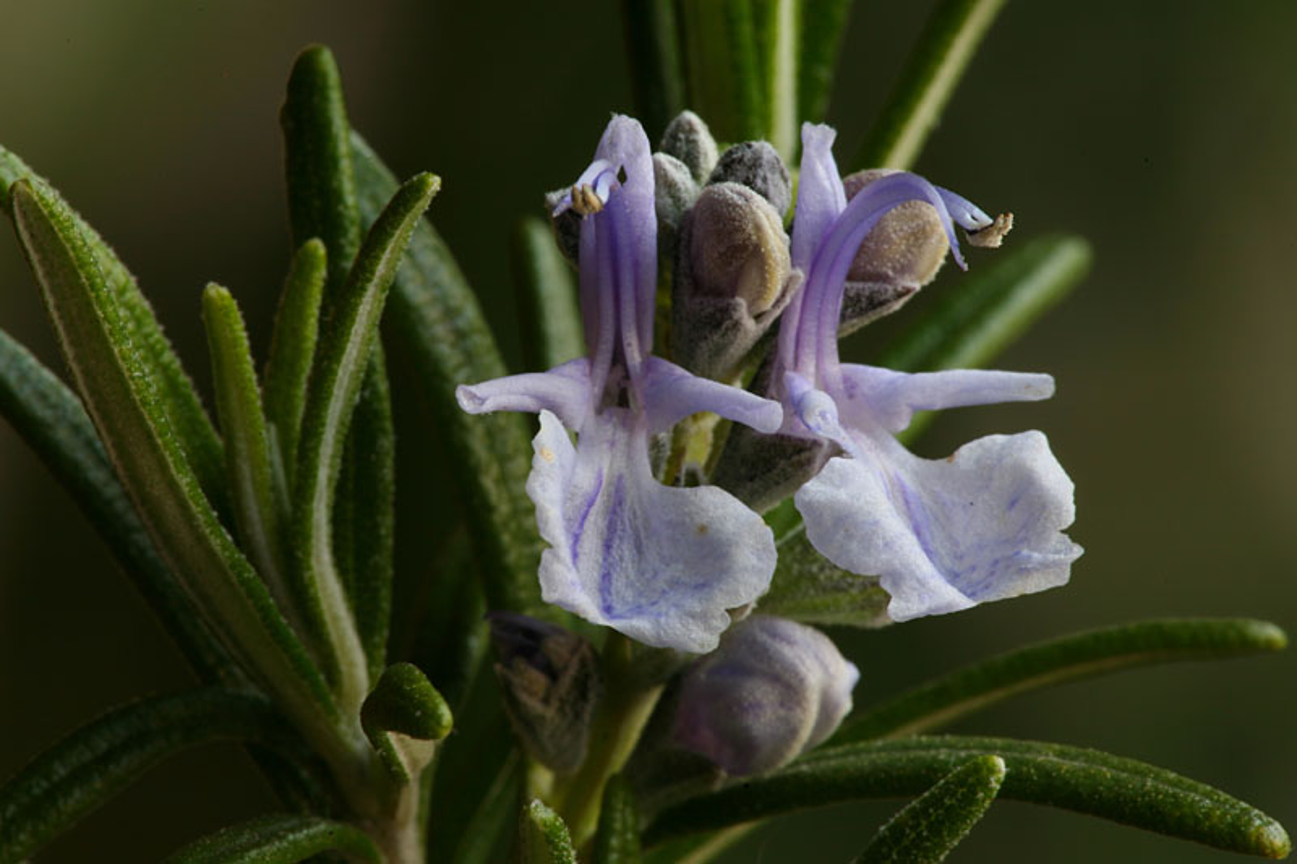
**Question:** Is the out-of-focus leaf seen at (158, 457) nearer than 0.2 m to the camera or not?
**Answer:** Yep.

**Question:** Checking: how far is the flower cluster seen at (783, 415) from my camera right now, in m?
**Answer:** Approx. 0.076 m.

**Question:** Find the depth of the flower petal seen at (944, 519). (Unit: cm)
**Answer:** Approx. 7.5 cm.

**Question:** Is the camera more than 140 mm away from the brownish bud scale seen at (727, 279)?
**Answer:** Nope.

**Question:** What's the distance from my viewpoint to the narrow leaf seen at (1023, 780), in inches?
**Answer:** Approx. 3.3 in.

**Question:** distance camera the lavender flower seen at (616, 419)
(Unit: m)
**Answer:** Approx. 0.077 m.

